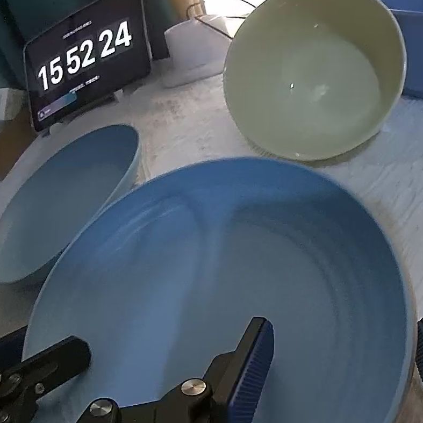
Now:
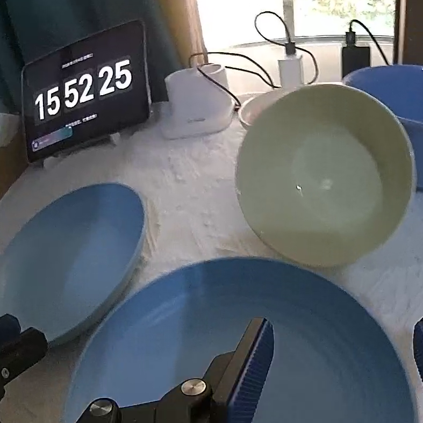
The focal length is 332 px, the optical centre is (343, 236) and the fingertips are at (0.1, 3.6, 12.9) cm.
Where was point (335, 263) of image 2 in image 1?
[331, 156]
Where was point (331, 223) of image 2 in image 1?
[327, 127]
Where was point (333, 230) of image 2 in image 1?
[328, 130]
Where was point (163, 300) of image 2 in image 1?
[147, 206]
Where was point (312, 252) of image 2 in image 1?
[307, 149]
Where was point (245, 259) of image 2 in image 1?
[235, 159]
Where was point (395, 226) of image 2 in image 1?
[390, 109]
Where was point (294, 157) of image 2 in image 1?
[285, 63]
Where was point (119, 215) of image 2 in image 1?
[117, 153]
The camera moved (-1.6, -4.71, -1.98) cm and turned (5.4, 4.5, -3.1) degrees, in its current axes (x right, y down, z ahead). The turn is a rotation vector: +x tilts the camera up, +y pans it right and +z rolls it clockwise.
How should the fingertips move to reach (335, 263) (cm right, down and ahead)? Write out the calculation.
Match in image 1: (331, 156)
Lens distortion: small
With the camera's turn undone = (331, 156) rotated by (-5.4, -4.5, 3.1) degrees = (309, 187)
Disparity in y = 187 - 263 = -76 px
Pixels from centre = 187 - 236 = -49 px
Depth = (focal length * move down - pixels from centre * move ahead) / disparity = (332 * (-4.71) - (-49) * (-1.98)) / (-76) = (-1563.72 - 97.02) / (-76) = -1660.74 / (-76) = 21.9 cm
Right of the camera = (x - centre x) * depth / focal length = (335 - 343) * 21.9 / 332 = -0.5 cm
Down from the camera = (y - centre y) * depth / focal length = (263 - 236) * 21.9 / 332 = 1.8 cm
From the fingertips = (right, down, depth) - fingertips = (-0.5, 1.8, 21.9) - (0.1, 3.6, 12.9) = (-0.6, -1.8, 9.0) cm
Between the fingers? no
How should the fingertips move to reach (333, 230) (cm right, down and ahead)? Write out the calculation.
Match in image 1: (328, 130)
Lens distortion: small
With the camera's turn undone = (328, 130) rotated by (-5.4, -4.5, 3.1) degrees = (307, 162)
Disparity in y = 162 - 230 = -68 px
Pixels from centre = 162 - 236 = -74 px
Depth = (focal length * move down - pixels from centre * move ahead) / disparity = (332 * (-4.71) - (-74) * (-1.98)) / (-68) = (-1563.72 - 146.52) / (-68) = -1710.24 / (-68) = 25.2 cm
Right of the camera = (x - centre x) * depth / focal length = (333 - 343) * 25.2 / 332 = -0.8 cm
Down from the camera = (y - centre y) * depth / focal length = (230 - 236) * 25.2 / 332 = -0.5 cm
From the fingertips = (right, down, depth) - fingertips = (-0.8, -0.5, 25.2) - (0.1, 3.6, 12.9) = (-0.9, -4.1, 12.3) cm
Between the fingers? no
